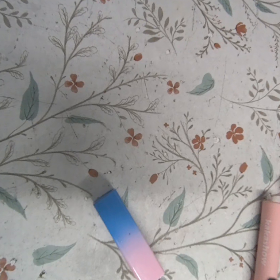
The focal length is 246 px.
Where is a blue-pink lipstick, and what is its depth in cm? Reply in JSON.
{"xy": [128, 240], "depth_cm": 17.4}
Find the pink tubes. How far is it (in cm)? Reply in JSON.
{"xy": [268, 248], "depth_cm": 20.1}
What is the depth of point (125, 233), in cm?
17.4
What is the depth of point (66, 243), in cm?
18.6
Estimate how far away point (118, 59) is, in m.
0.20
